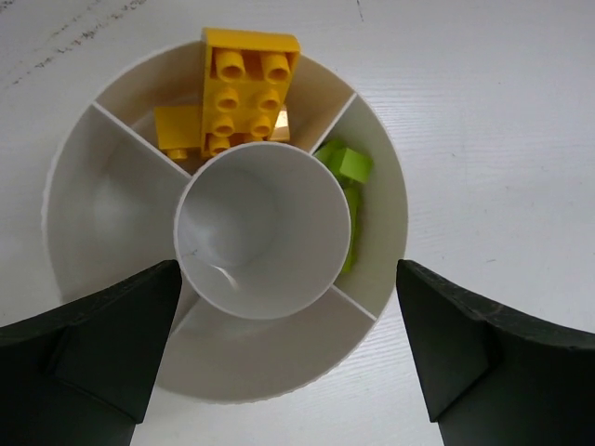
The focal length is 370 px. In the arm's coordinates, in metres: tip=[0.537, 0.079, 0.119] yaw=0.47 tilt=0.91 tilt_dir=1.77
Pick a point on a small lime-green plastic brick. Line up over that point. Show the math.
Small lime-green plastic brick: at (350, 164)
Going straight down, the gripper lands at: (246, 250)
Error right in the picture ~ 0.038 m
Error up in the picture ~ 0.047 m
Picture right, in the arm's axes = (cos(yaw), sin(yaw)) = (cos(0.47), sin(0.47)) = (0.892, 0.453)
Picture up, in the arm's axes = (-sin(yaw), cos(yaw)) = (-0.453, 0.892)
Move = error right * picture right + error up * picture up = 0.038 * (0.892, 0.453) + 0.047 * (-0.453, 0.892) = (0.013, 0.059) m
New position = tip + move = (0.537, 0.079) + (0.013, 0.059) = (0.550, 0.138) m
Distance to move = sqrt(0.013**2 + 0.059**2) = 0.060 m
Lined up to begin with (within 0.02 m)? 0.060 >= 0.02, so no
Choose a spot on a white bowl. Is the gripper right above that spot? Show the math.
White bowl: at (114, 190)
Going straight down, the gripper lands at: (246, 250)
Error right in the picture ~ -0.074 m
Error up in the picture ~ 0.037 m
Picture right, in the arm's axes = (cos(yaw), sin(yaw)) = (cos(0.47), sin(0.47)) = (0.892, 0.453)
Picture up, in the arm's axes = (-sin(yaw), cos(yaw)) = (-0.453, 0.892)
Move = error right * picture right + error up * picture up = -0.074 * (0.892, 0.453) + 0.037 * (-0.453, 0.892) = (-0.083, -0.001) m
New position = tip + move = (0.537, 0.079) + (-0.083, -0.001) = (0.454, 0.078) m
Distance to move = sqrt((-0.083)**2 + (-0.001)**2) = 0.083 m
Lined up (within 0.02 m)? 0.083 >= 0.02, so no
